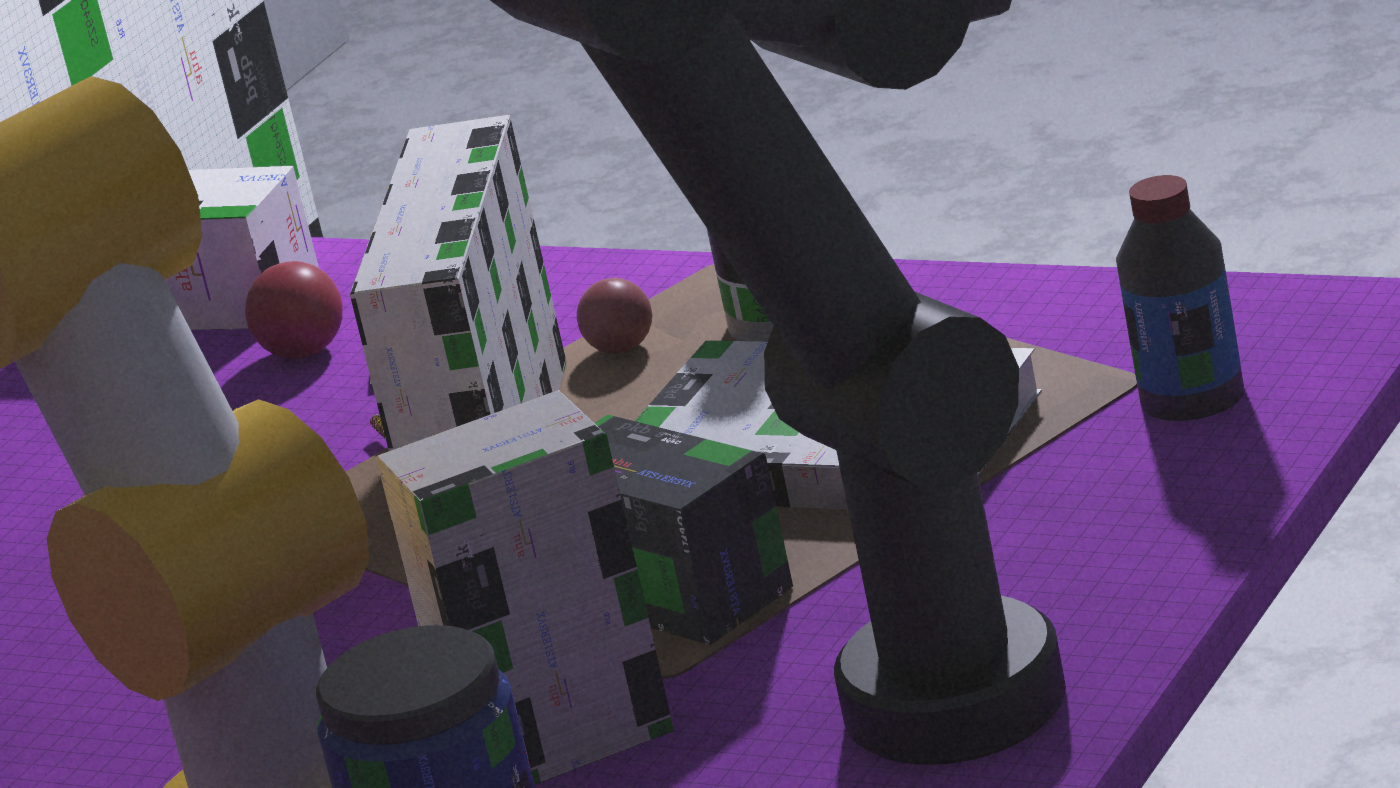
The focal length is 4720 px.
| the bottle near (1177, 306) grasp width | 5 cm |
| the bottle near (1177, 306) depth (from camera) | 244 cm |
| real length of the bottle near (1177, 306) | 13 cm |
